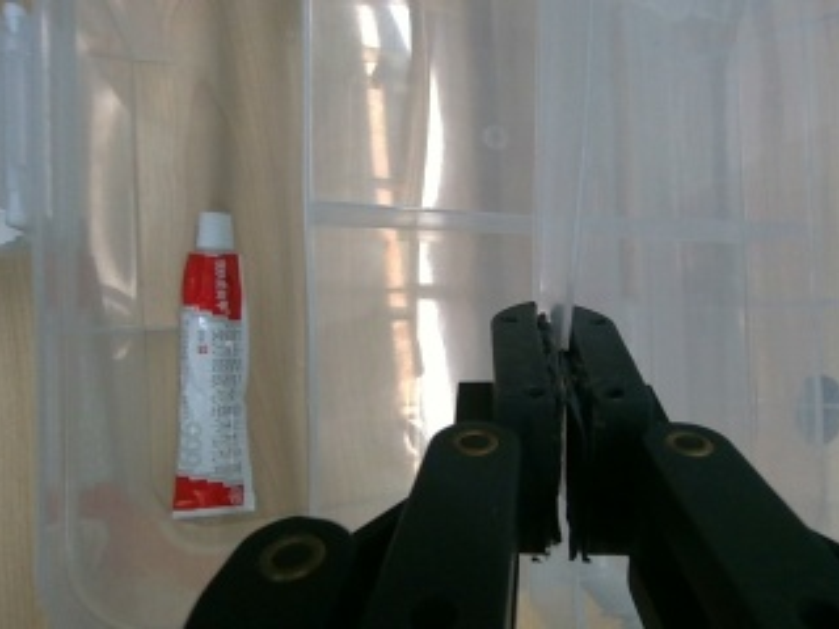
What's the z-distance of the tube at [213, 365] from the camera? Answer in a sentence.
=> The estimated depth of the tube at [213, 365] from the camera is 0.248 meters.
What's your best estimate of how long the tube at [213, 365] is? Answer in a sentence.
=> The estimated length of the tube at [213, 365] is 0.136 meters.
